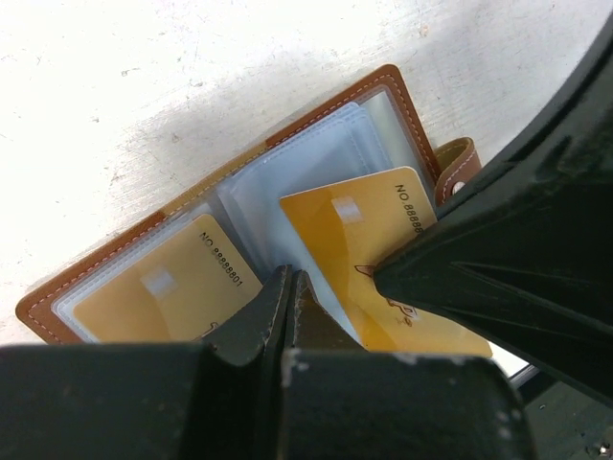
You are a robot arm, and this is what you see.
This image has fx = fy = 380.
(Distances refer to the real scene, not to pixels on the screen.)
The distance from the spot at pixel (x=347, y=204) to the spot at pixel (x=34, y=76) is 10.4 centimeters.
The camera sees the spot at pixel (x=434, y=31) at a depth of 15.0 centimeters.
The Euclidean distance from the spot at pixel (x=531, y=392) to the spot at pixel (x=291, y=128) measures 22.5 centimeters.
